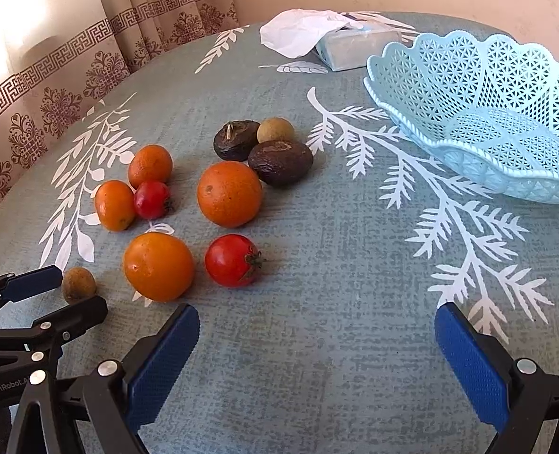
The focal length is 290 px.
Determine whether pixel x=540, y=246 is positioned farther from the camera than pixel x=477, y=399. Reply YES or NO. YES
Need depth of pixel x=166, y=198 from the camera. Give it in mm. I'd estimate 197 mm.
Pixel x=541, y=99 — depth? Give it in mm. Close to 156 mm.
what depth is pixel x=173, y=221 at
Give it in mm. 196 mm, roughly.
